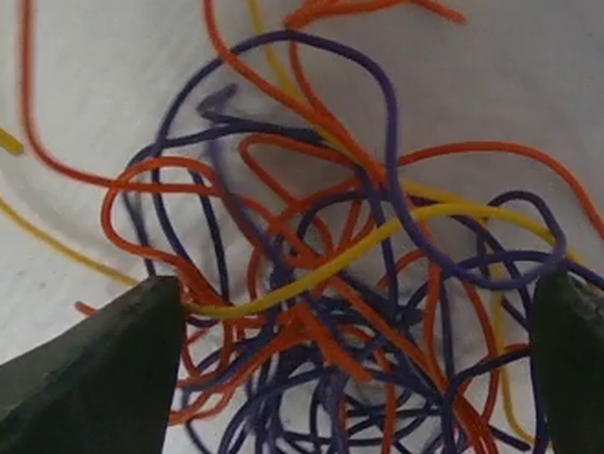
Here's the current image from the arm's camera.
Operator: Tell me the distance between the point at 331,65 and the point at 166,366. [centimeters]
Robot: 6.9 centimetres
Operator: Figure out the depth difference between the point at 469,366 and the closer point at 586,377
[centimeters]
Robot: 7.4 centimetres
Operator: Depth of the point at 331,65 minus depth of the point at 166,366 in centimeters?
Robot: 2.7 centimetres
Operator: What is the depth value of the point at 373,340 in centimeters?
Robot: 17.9 centimetres
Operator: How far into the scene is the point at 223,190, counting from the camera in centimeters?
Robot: 17.8 centimetres
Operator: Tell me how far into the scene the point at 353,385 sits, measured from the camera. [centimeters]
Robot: 18.8 centimetres
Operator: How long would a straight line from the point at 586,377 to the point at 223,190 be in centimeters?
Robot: 9.4 centimetres
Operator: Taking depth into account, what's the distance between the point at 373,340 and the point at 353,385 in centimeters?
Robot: 1.5 centimetres
